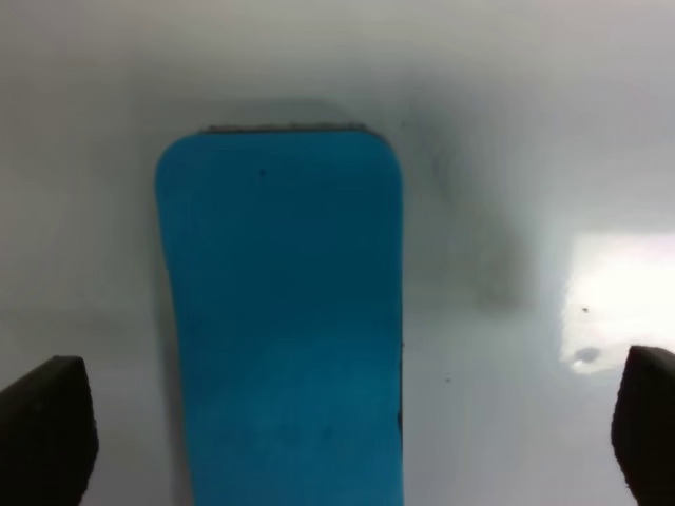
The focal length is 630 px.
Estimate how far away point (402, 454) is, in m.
0.154
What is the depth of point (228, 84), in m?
0.139
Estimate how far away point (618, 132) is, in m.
0.129
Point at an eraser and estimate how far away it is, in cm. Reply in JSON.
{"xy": [286, 317], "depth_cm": 14.0}
